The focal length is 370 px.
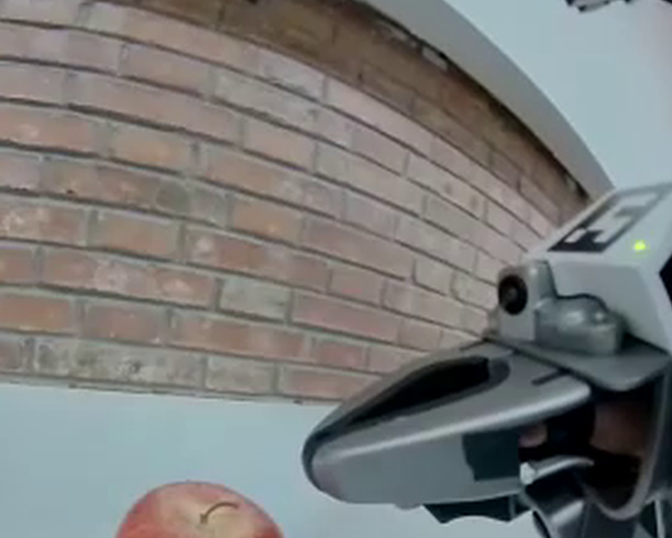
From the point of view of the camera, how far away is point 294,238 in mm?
581

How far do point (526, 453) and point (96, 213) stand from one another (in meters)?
0.49

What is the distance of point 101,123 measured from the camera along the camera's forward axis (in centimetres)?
42.3

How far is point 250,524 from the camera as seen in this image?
11.4 cm

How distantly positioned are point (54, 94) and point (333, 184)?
41.3 centimetres

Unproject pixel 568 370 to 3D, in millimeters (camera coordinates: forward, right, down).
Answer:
(122, 81, 29)

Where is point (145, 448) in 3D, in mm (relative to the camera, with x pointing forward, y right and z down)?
(296, -183, 169)

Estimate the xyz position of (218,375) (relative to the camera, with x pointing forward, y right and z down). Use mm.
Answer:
(507, -169, 151)

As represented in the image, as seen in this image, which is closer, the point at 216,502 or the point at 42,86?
the point at 216,502

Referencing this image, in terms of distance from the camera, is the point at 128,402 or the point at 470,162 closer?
the point at 128,402

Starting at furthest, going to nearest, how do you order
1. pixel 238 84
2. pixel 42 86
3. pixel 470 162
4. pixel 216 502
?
pixel 470 162 → pixel 238 84 → pixel 42 86 → pixel 216 502

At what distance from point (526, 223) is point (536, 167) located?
15.4cm

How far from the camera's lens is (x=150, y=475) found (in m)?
0.25

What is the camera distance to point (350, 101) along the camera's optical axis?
2.110 ft

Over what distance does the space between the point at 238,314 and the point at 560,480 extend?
0.46 metres

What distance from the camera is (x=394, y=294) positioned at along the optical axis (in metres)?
0.70

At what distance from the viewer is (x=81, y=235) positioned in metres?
0.41

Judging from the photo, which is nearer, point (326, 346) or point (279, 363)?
point (279, 363)

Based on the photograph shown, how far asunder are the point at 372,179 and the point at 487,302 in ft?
1.35

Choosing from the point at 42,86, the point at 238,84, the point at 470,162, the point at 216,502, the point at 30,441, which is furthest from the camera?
the point at 470,162

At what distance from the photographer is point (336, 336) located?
24.78 inches

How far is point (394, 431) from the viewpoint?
0.12 metres

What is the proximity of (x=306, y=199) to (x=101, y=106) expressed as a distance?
0.31 meters
